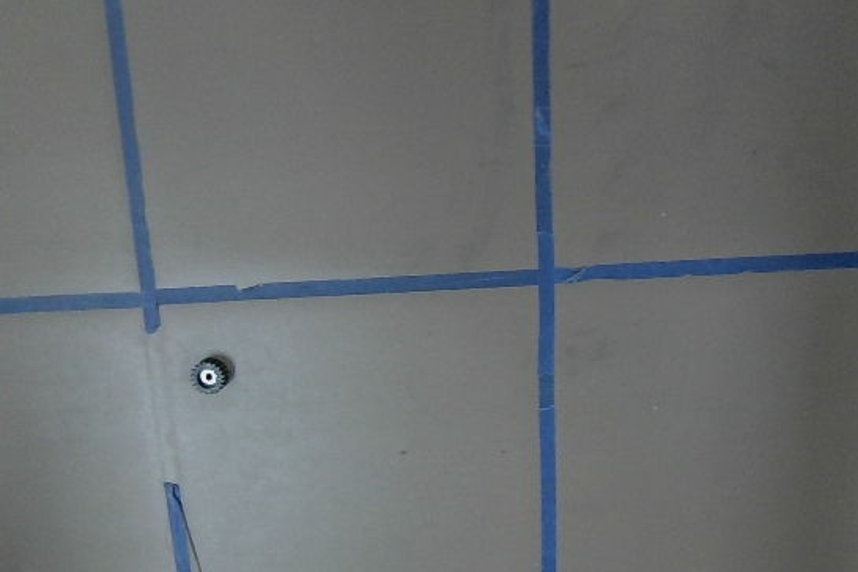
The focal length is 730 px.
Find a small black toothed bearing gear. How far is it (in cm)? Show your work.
Pixel: (214, 372)
Edges: (197, 388), (227, 358)
Apparent size = sqrt((227 - 197)^2 + (388 - 358)^2) = 42 px
Physical size: about 2.6 cm
Depth = focal length * physical size / apparent size = 730 * 2.6 / 42 = 45.2 cm
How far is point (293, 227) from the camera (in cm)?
44.4
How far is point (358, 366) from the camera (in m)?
0.463
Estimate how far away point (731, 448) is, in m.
0.474
